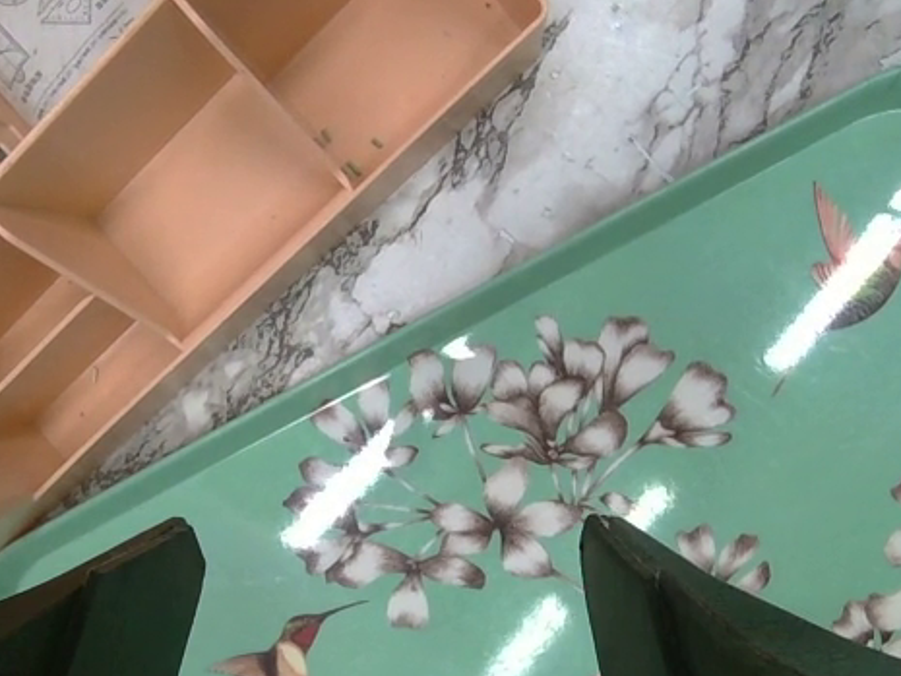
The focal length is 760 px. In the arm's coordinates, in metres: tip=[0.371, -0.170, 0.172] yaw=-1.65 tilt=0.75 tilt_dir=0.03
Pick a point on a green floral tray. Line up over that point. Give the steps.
Green floral tray: pixel (774, 367)
Going straight down, the gripper lands at: (442, 436)
Gap right in the image ~ 0.123 m
Gap up in the image ~ 0.027 m
Image right, in the arm's axes = (cos(yaw), sin(yaw)) = (cos(-1.65), sin(-1.65)) = (-0.079, -0.997)
Image up, in the arm's axes = (-sin(yaw), cos(yaw)) = (0.997, -0.079)
Move = gap right * image right + gap up * image up = 0.123 * (-0.079, -0.997) + 0.027 * (0.997, -0.079) = (0.017, -0.125) m
New position = tip + move = (0.371, -0.170) + (0.017, -0.125) = (0.388, -0.295) m
Length of the move = sqrt(0.017**2 + (-0.125)**2) = 0.126 m
Lined up to begin with (within 0.02 m)? 0.126 >= 0.02, so no
